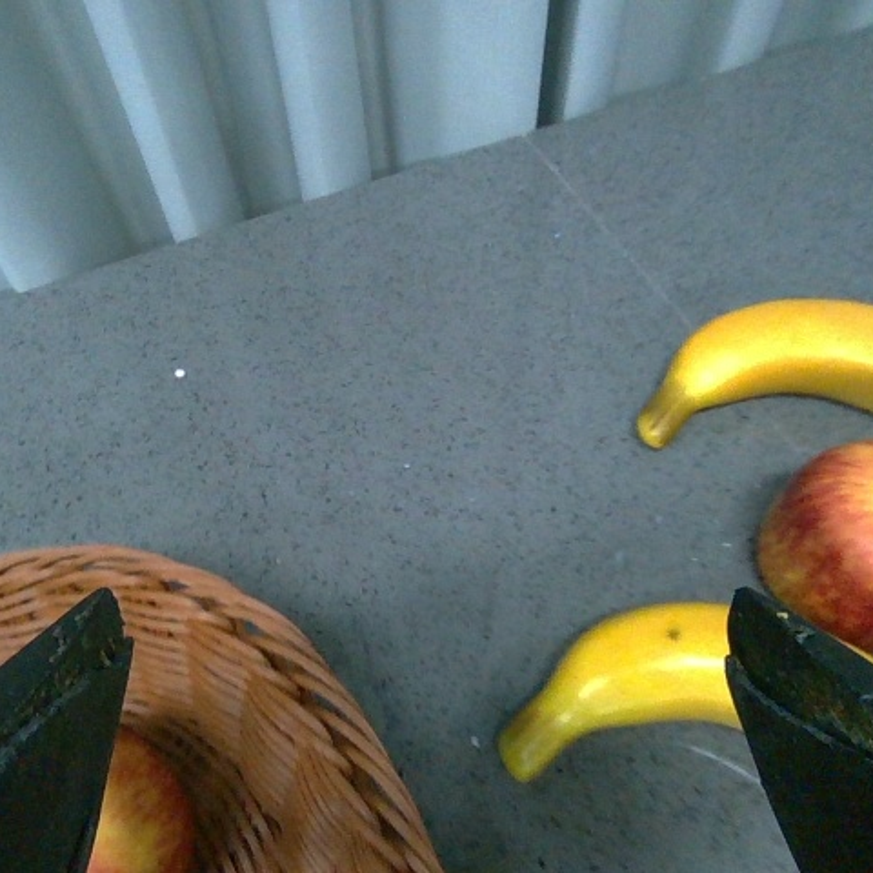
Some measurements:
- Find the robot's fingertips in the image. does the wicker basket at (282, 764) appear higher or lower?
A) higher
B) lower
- B
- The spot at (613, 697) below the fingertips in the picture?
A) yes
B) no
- A
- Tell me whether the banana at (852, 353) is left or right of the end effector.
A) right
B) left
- A
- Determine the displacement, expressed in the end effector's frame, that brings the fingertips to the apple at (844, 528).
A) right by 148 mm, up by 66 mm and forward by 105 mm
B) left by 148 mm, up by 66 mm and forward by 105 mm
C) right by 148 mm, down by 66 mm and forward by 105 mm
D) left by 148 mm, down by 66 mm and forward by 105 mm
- C
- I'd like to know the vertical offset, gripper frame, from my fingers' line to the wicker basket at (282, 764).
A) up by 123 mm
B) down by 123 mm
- B
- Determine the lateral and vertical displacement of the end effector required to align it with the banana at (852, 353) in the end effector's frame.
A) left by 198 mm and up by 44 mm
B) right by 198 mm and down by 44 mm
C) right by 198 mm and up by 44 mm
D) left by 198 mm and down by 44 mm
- B
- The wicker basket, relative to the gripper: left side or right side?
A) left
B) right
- A
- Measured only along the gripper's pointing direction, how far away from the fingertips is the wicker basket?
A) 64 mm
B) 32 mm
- A
